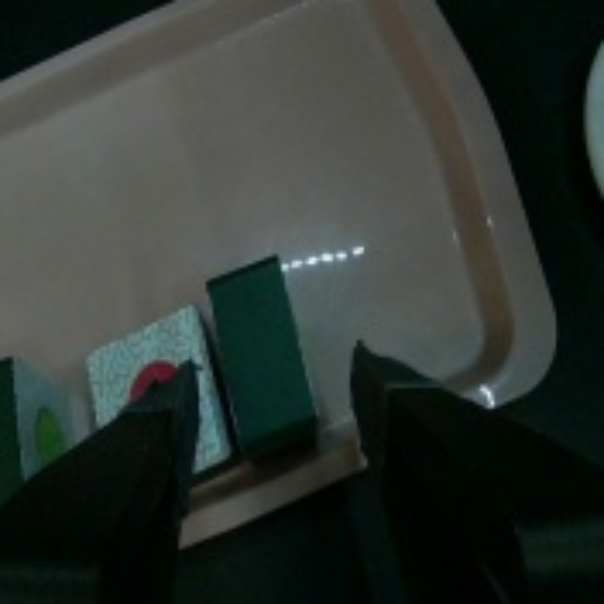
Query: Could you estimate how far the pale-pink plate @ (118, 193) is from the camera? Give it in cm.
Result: 21.1
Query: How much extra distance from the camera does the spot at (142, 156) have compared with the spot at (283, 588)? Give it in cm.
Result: 4.6
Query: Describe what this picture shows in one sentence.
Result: A dim view past two dark gripper fingers shows a pale pink tray holding toy-like sushi blocks, including a white speckled piece with a red center and a dark green one.
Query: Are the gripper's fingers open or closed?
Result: Open
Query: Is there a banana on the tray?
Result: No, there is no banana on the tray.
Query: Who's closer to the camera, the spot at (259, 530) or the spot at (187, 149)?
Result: spot at (259, 530)
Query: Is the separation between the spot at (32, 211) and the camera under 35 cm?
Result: Yep.
